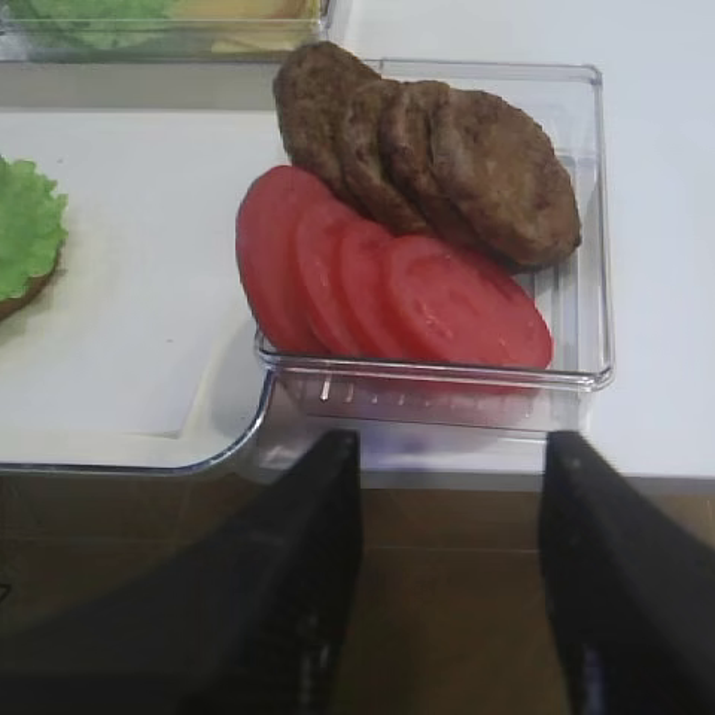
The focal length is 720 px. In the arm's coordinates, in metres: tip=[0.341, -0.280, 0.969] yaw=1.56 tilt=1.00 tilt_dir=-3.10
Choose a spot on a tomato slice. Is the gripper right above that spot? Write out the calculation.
Tomato slice: pixel (461, 312)
Where the gripper would land: (486, 674)
Gap right in the picture ≈ -0.005 m
Gap up in the picture ≈ 0.130 m
Picture right, in the arm's axes = (cos(yaw), sin(yaw)) = (cos(1.56), sin(1.56)) = (0.011, 1.000)
Picture up, in the arm's axes = (-sin(yaw), cos(yaw)) = (-1.000, 0.011)
Move = gap right × picture right + gap up × picture up = -0.005 × (0.011, 1.000) + 0.130 × (-1.000, 0.011) = (-0.130, -0.004) m
Goal = tip + move = (0.341, -0.280) + (-0.130, -0.004) = (0.211, -0.284) m
Length of the move = √((-0.130)² + (-0.004)²) = 0.130 m
Lined up (within 0.02 m)? 0.130 ≥ 0.02, so no
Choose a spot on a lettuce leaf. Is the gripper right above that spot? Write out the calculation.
Lettuce leaf: pixel (18, 209)
Where the gripper would land: (486, 674)
Gap right in the picture ≈ -0.216 m
Gap up in the picture ≈ 0.203 m
Picture right, in the arm's axes = (cos(yaw), sin(yaw)) = (cos(1.56), sin(1.56)) = (0.011, 1.000)
Picture up, in the arm's axes = (-sin(yaw), cos(yaw)) = (-1.000, 0.011)
Move = gap right × picture right + gap up × picture up = -0.216 × (0.011, 1.000) + 0.203 × (-1.000, 0.011) = (-0.205, -0.214) m
Goal = tip + move = (0.341, -0.280) + (-0.205, -0.214) = (0.136, -0.494) m
Length of the move = √((-0.205)² + (-0.214)²) = 0.296 m
Lined up (within 0.02 m)? 0.296 ≥ 0.02, so no
